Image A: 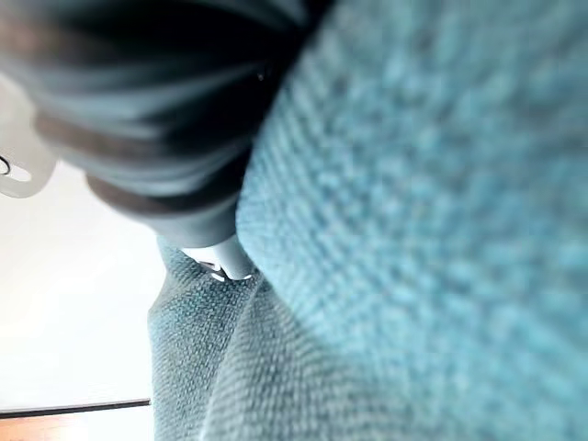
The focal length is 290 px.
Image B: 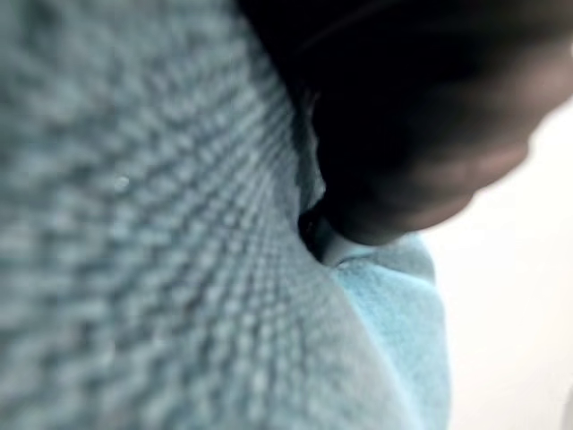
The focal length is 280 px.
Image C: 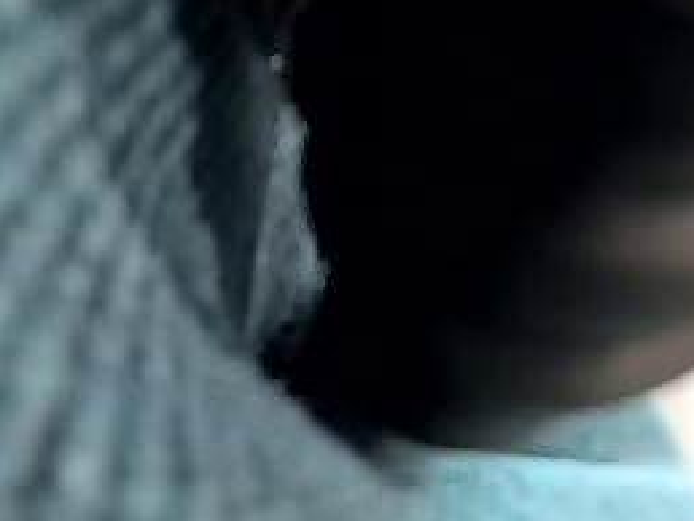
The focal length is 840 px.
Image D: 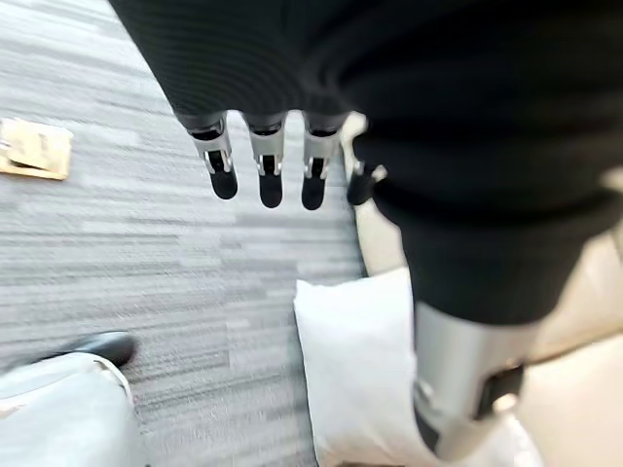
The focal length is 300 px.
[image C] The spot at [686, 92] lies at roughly 5.7 cm from the camera.
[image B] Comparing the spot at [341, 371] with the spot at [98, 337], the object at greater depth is the spot at [341, 371].
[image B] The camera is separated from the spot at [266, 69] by 6.2 cm.
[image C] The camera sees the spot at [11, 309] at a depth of 4.8 cm.
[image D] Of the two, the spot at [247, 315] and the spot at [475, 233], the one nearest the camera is the spot at [475, 233].
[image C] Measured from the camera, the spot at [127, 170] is 7.7 cm away.
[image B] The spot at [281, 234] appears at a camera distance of 7.3 cm.
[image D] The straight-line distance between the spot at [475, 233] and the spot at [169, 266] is 62.2 cm.
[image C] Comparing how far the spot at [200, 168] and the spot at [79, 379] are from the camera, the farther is the spot at [200, 168].
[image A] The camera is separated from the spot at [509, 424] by 4.3 cm.
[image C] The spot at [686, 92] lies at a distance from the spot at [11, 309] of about 4.3 cm.
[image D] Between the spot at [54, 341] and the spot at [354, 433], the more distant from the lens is the spot at [354, 433].
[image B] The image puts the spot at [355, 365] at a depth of 7.2 cm.
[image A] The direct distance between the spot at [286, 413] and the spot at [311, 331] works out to 1.8 cm.
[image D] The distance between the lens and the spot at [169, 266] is 59.0 cm.
